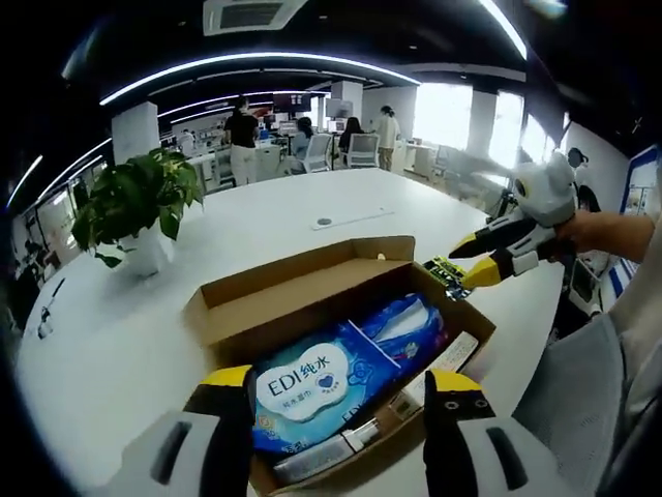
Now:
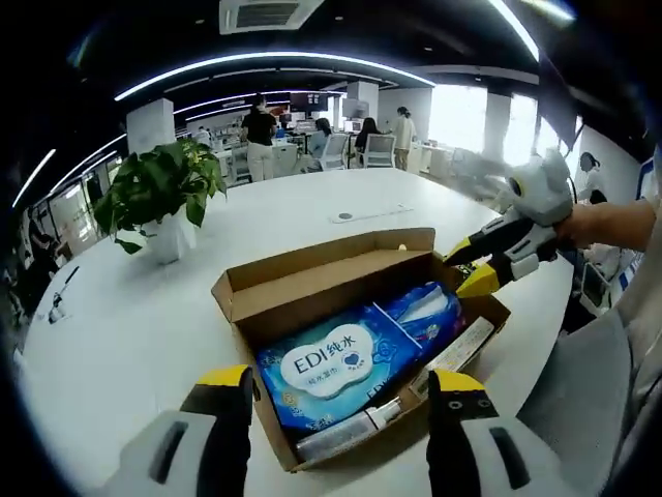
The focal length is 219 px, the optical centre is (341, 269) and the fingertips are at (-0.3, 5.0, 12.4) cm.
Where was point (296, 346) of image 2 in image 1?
[269, 368]
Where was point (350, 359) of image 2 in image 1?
[325, 381]
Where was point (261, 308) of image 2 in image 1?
[234, 328]
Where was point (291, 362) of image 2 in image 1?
[265, 385]
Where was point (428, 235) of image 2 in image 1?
[408, 244]
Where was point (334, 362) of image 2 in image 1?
[308, 385]
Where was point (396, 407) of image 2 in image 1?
[373, 429]
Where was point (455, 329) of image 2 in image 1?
[437, 345]
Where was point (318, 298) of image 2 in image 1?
[293, 315]
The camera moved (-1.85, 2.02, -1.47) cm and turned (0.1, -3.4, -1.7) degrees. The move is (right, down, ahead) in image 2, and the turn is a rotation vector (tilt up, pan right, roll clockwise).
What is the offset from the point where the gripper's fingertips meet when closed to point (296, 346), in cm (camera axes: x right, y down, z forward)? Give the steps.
Match in image 1: (269, 368)
Lens distortion: too large to triangulate
Depth by eye ≈ 24.3 cm
Right of the camera ≈ -5.3 cm
Down from the camera ≈ 9.0 cm
From the fingertips = (right, down, depth) - fingertips = (-5.3, 9.0, 24.3) - (-0.3, 5.0, 12.4) = (-5.0, 4.0, 11.9) cm
Would closing now pinch that exact spot? no
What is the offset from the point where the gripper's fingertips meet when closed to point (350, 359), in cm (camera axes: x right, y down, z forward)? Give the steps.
Match in image 1: (325, 381)
Lens distortion: too large to triangulate
Depth by eye ≈ 22.5 cm
Right of the camera ≈ 1.0 cm
Down from the camera ≈ 9.8 cm
From the fingertips = (right, down, depth) - fingertips = (1.0, 9.8, 22.5) - (-0.3, 5.0, 12.4) = (1.3, 4.8, 10.1) cm
Would closing now pinch that exact spot? no
